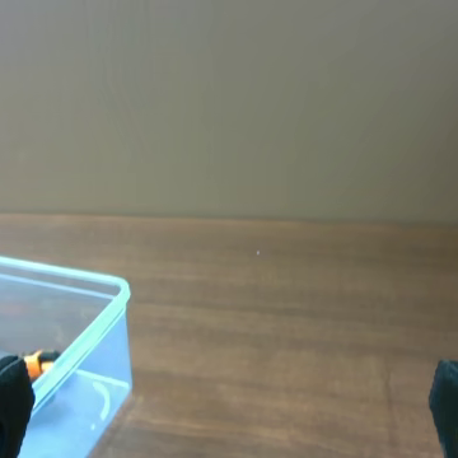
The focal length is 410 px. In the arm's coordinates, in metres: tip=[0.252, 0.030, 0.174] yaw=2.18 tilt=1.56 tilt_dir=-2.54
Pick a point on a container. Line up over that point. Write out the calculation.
Container: at (26, 305)
Going straight down, the gripper lands: below the image
Error right in the image: about -0.196 m
Error up in the image: about 0.240 m
Image right, in the arm's axes = (cos(yaw), sin(yaw)) = (cos(2.18), sin(2.18)) = (-0.572, 0.820)
Image up, in the arm's axes = (-sin(yaw), cos(yaw)) = (-0.820, -0.572)
Move = error right * image right + error up * image up = -0.196 * (-0.572, 0.820) + 0.240 * (-0.820, -0.572) = (-0.085, -0.298) m
Target = tip + move = (0.252, 0.030) + (-0.085, -0.298) = (0.167, -0.268) m
Length of the move = sqrt((-0.085)^2 + (-0.298)^2) = 0.310 m
Lined up before moving (within 0.02 m)? 0.310 >= 0.02, so no
